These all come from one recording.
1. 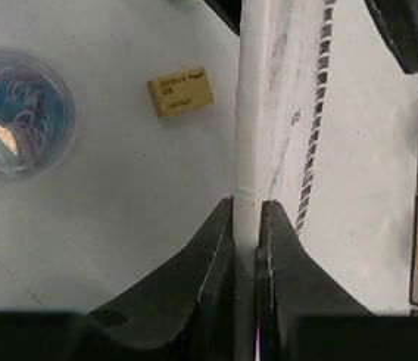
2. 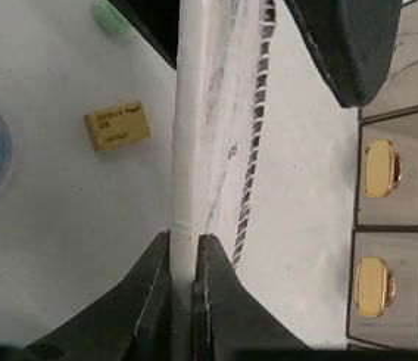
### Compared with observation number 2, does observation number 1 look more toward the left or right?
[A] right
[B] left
[B] left

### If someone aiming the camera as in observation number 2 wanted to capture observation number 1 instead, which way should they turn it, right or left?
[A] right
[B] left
[B] left

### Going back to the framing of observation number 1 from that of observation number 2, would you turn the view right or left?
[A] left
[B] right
[A] left

